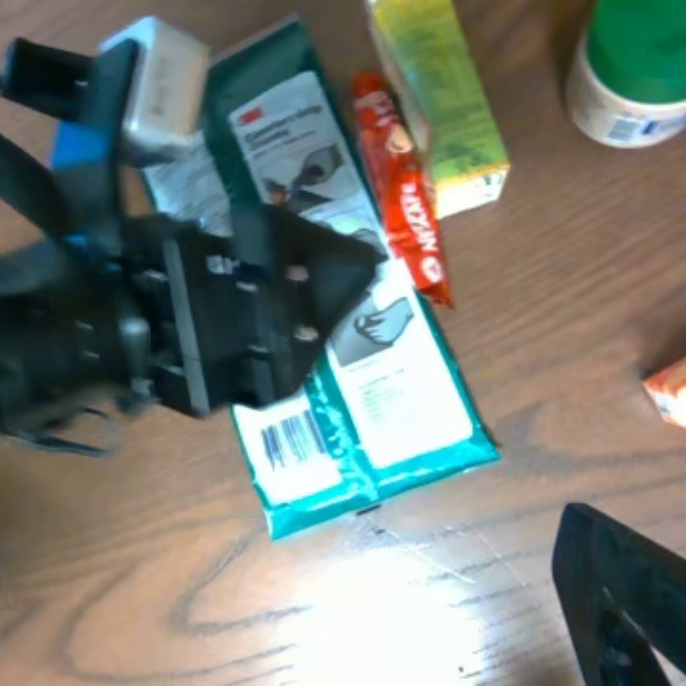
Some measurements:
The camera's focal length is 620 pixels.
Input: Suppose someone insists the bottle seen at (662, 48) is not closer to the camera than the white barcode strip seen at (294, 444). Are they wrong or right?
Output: wrong
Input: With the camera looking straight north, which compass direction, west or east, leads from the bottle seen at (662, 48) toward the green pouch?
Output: west
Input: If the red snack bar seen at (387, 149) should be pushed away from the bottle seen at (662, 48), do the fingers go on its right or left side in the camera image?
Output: right
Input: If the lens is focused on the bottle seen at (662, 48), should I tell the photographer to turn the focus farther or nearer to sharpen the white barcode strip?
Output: farther
